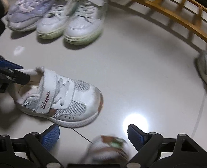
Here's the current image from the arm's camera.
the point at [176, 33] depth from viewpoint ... 31.3 centimeters
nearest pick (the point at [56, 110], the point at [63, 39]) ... the point at [56, 110]
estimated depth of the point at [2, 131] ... 19.9 centimeters
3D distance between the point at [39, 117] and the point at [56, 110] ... 5.6 centimeters
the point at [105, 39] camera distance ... 29.0 centimeters
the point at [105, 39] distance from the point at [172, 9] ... 28.7 centimeters
